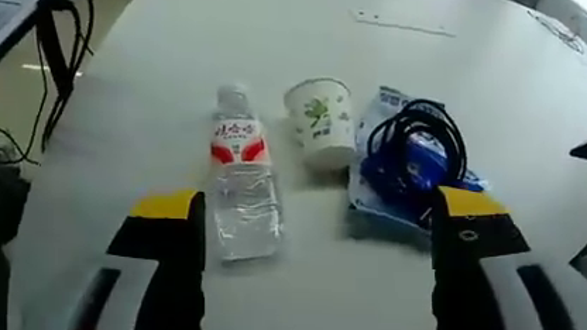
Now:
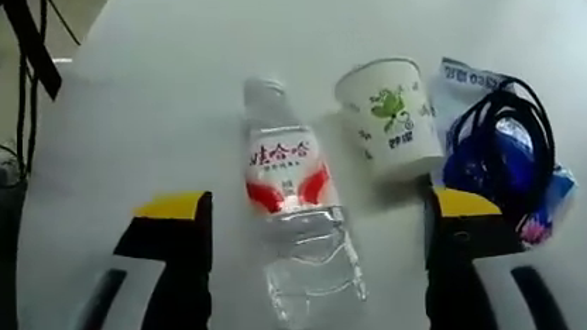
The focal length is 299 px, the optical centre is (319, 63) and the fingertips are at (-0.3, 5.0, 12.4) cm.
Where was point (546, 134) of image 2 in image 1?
[459, 148]
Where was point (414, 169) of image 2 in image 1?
[332, 157]
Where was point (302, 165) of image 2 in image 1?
[247, 138]
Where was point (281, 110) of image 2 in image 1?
[242, 108]
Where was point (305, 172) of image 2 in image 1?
[249, 142]
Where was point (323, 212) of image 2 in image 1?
[259, 171]
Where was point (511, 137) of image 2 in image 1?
[423, 146]
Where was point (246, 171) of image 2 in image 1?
[211, 141]
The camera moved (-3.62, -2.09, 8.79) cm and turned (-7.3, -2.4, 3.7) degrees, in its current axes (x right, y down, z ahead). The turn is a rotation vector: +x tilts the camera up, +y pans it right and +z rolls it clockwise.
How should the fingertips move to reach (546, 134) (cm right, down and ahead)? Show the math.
In image 1: (459, 148)
Lens distortion: too large to triangulate
Estimated depth ≈ 20.7 cm
Right of the camera ≈ 20.7 cm
Down from the camera ≈ 6.4 cm
Offset = (right, down, depth) - fingertips = (20.7, 6.4, 20.7) - (-0.3, 5.0, 12.4) = (21.0, 1.4, 8.3) cm
Would the fingertips close on that exact spot? no
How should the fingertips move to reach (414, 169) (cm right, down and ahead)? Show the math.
In image 1: (332, 157)
Lens distortion: too large to triangulate
Estimated depth ≈ 18.7 cm
Right of the camera ≈ 6.5 cm
Down from the camera ≈ 7.2 cm
Offset = (right, down, depth) - fingertips = (6.5, 7.2, 18.7) - (-0.3, 5.0, 12.4) = (6.8, 2.2, 6.3) cm
Would the fingertips close on that exact spot? no
